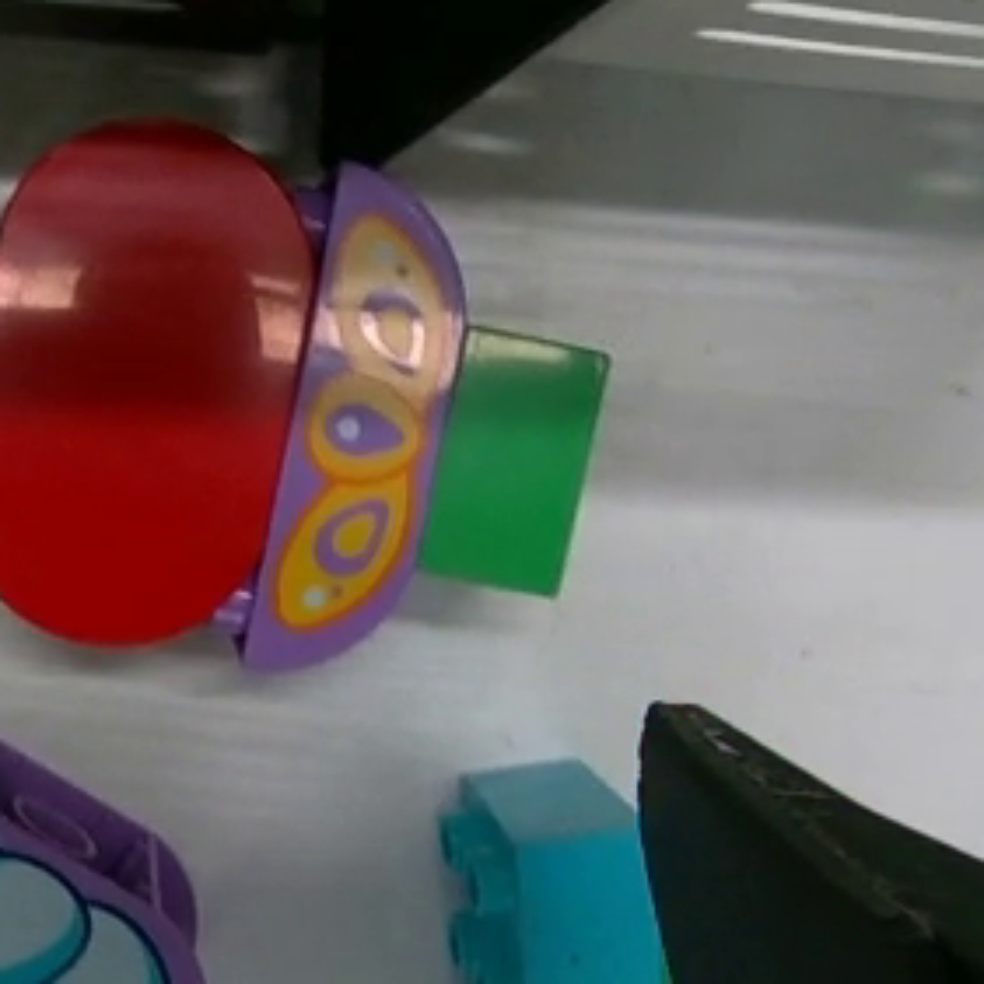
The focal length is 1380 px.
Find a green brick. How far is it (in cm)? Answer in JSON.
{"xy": [523, 404], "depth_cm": 17.2}
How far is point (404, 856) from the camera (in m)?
0.212
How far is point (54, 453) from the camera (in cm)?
16.6
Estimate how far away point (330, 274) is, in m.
0.166
